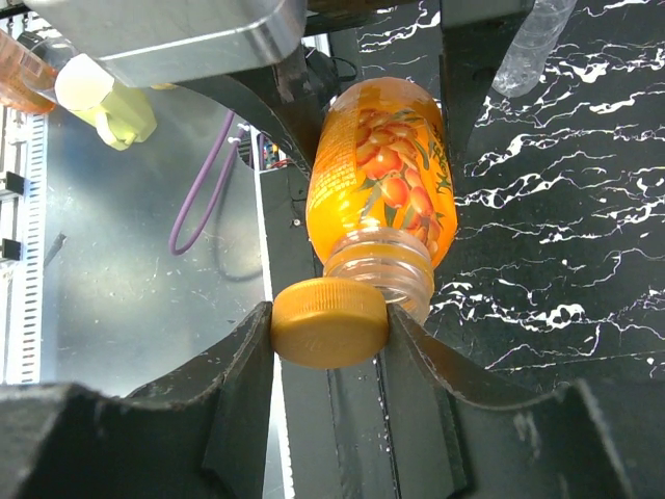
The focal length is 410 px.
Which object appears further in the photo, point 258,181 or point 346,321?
point 258,181

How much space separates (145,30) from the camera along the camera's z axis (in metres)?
0.069

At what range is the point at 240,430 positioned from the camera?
7.4 centimetres

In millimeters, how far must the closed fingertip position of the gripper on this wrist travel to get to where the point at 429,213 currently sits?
50

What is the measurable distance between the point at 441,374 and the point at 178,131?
62.0cm

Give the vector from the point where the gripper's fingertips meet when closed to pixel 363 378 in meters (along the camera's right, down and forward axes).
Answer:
(0.034, 0.131, 0.340)

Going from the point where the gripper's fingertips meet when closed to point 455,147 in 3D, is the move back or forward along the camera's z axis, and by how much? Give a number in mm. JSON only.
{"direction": "forward", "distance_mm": 29}

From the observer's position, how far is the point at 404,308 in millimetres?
138

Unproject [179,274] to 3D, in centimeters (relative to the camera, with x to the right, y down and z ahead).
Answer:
(-21.5, 2.9, 55.5)

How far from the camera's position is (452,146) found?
0.586ft

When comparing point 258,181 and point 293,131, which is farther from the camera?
point 258,181

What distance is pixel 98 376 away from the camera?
1.792 feet

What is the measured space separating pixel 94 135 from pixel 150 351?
1.160ft

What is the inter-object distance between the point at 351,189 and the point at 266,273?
15.75 inches

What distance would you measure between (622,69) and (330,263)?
57.5 centimetres

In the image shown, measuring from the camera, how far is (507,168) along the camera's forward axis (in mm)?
515

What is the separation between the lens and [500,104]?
53.4 cm

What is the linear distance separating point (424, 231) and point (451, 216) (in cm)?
2.3

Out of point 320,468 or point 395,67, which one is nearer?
point 320,468

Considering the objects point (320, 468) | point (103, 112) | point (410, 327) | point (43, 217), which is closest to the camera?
point (410, 327)

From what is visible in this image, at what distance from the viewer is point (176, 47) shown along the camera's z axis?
2.84 inches

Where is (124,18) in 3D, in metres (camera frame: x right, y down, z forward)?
(-0.035, -0.039, 0.067)

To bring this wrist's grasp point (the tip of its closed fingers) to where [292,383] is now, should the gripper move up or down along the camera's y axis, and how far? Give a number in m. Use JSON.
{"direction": "down", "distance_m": 0.139}

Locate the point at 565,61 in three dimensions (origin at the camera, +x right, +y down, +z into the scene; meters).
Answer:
(0.303, -0.254, 0.532)

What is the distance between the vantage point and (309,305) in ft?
0.391

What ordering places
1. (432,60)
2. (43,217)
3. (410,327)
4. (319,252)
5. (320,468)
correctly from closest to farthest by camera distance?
(410,327), (319,252), (320,468), (432,60), (43,217)

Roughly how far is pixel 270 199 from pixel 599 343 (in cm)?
43.7
